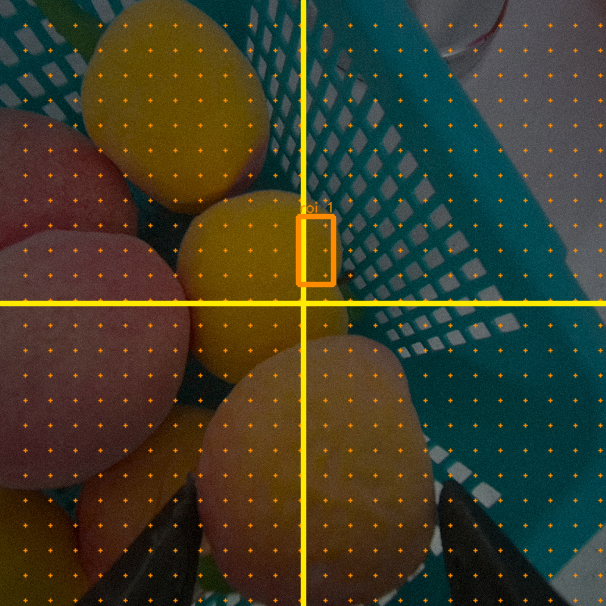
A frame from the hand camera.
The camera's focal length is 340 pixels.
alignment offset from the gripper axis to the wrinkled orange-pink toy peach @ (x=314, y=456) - Right 1 mm / up 29 mm
